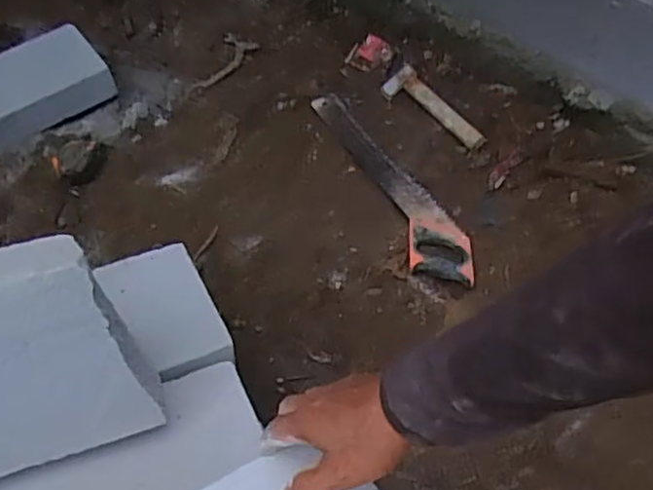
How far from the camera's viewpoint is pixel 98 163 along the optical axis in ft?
4.251

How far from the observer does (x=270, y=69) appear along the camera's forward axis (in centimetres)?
148.3

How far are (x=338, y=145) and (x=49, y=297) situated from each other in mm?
862

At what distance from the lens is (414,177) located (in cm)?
128.5

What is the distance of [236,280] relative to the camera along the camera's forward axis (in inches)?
45.43

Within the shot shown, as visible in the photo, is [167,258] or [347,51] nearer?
[167,258]

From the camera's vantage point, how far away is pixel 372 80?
1480 millimetres

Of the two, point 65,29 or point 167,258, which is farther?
point 65,29

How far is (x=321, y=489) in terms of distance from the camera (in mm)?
419

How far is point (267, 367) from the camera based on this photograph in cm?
107.5

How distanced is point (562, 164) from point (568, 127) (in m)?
0.083

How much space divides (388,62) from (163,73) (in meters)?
0.508

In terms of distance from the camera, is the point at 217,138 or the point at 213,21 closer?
the point at 217,138

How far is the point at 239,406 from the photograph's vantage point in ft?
2.376

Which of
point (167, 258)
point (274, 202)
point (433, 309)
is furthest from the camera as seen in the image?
point (274, 202)

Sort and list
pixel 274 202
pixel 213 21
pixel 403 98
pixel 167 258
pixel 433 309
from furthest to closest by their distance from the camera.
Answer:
pixel 213 21, pixel 403 98, pixel 274 202, pixel 433 309, pixel 167 258

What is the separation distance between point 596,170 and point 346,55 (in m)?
0.615

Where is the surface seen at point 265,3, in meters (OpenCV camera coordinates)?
(-0.154, -0.605, 1.641)

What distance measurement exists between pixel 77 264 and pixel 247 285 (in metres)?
0.584

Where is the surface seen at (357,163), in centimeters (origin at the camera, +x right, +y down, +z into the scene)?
(6.3, -16.6, 132.7)

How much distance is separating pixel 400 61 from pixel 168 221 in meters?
0.632

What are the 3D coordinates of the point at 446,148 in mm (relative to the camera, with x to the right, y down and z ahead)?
(243, -196, 1329)

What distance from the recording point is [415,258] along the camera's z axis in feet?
3.807
